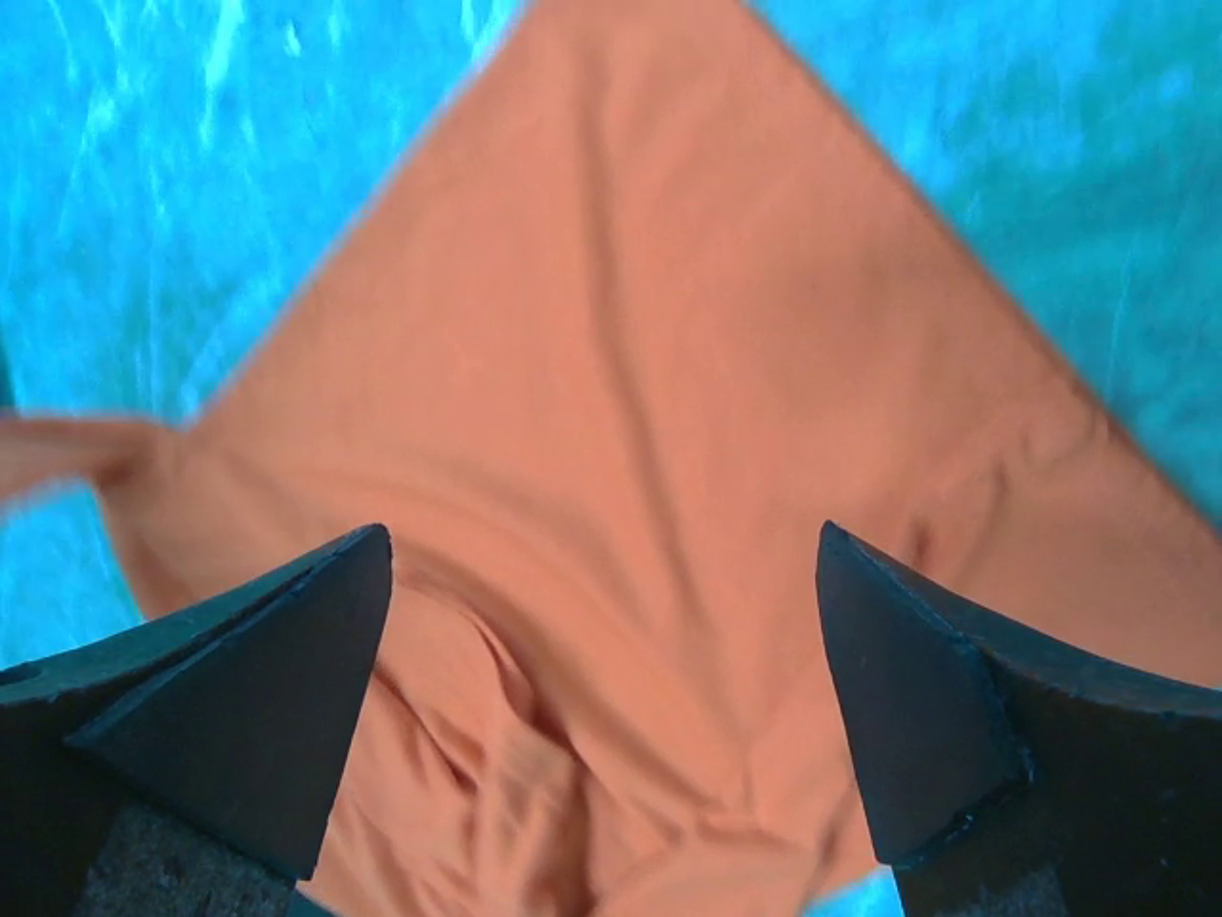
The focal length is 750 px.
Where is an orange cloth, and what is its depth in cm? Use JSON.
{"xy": [646, 325], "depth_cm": 28.7}
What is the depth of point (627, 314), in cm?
29.0
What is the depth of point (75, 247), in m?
0.41
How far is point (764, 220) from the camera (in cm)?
26.5
